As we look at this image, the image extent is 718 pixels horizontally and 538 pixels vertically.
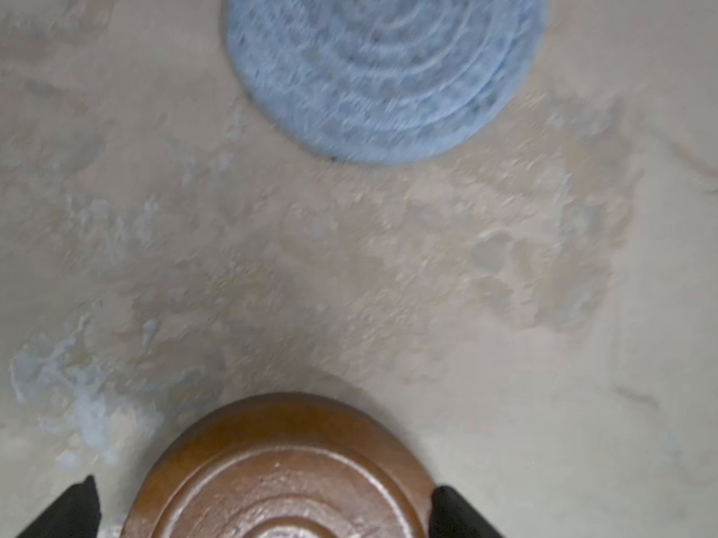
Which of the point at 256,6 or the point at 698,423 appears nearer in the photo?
the point at 256,6

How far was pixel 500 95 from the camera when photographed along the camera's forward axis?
0.483ft

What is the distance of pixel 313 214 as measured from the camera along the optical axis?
5.28 inches

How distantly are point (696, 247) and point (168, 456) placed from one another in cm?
19.0

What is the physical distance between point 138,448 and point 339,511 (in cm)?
6.8

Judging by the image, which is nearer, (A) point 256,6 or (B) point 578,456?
(A) point 256,6

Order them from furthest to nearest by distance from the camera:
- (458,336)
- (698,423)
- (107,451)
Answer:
(698,423) > (458,336) > (107,451)

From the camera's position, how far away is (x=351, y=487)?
0.128 metres

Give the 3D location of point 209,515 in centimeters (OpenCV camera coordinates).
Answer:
(-4.6, 7.1, 11.5)

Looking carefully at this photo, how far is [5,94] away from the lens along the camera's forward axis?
0.107 m

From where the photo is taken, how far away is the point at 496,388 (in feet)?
0.495

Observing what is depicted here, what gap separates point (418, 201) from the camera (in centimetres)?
14.4

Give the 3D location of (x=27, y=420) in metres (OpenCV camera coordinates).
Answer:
(-0.105, 0.046, 0.107)

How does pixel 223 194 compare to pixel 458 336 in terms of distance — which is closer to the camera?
pixel 223 194

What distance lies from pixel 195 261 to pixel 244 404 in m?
0.046

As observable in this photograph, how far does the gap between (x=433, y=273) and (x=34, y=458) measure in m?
0.143

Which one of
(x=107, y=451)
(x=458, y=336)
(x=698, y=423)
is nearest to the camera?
(x=107, y=451)

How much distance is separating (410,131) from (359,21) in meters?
0.037

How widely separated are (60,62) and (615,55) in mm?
188

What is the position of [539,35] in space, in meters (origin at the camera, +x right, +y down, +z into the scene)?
(0.058, -0.074, 0.156)

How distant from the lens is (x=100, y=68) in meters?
0.116

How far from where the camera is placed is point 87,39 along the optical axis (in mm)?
115

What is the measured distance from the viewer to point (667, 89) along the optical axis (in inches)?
6.75
